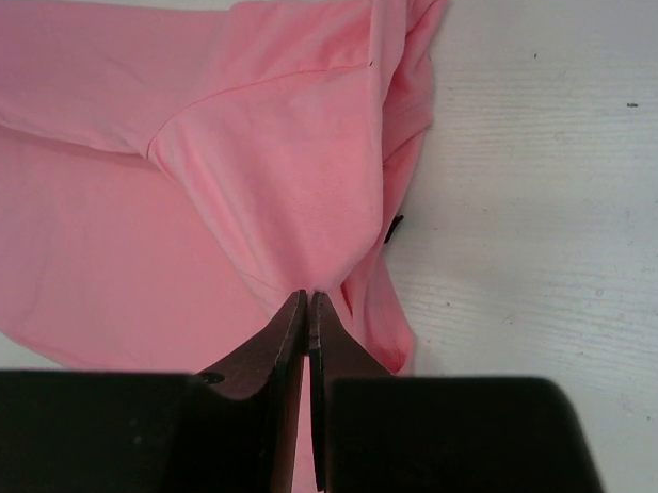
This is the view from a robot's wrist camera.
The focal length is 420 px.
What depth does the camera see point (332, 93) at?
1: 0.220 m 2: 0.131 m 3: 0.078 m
1: 0.220 m
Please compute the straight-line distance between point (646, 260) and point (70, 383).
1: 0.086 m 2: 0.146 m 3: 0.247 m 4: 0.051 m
3: 0.247 m
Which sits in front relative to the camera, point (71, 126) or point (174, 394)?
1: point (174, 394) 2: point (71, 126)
1: point (174, 394)
